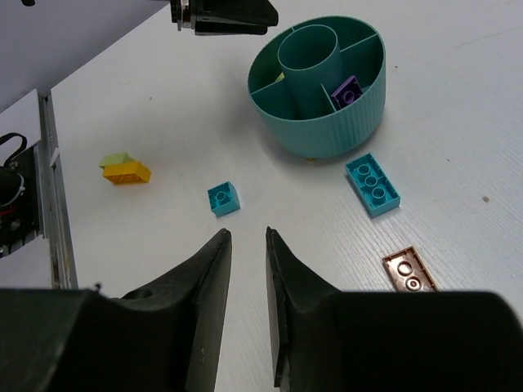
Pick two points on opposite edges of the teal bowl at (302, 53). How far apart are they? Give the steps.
Real size ~ 14.0 cm
Opposite edges: (262, 118), (385, 56)
Apparent size = sqrt((385 - 262)**2 + (118 - 56)**2) = 138 px
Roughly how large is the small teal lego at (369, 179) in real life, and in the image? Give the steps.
Real size ~ 6.8 cm
Opposite edges: (358, 159), (387, 211)
Apparent size = sqrt((387 - 358)**2 + (211 - 159)**2) = 60 px
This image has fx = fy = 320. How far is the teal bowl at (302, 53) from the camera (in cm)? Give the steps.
Depth = focal length * real size / apparent size = 320 * 14.0 / 138 = 32.5 cm
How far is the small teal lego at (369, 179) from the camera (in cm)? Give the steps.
Depth = focal length * real size / apparent size = 320 * 6.8 / 60 = 36.3 cm
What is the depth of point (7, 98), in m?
0.739
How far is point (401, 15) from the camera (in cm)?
45.4
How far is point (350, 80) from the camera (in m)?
0.325
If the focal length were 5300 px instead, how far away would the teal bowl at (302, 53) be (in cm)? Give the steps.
Depth = focal length * real size / apparent size = 5300 * 14.0 / 138 = 537.7 cm
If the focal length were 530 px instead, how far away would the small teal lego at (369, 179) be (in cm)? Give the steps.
Depth = focal length * real size / apparent size = 530 * 6.8 / 60 = 60.1 cm
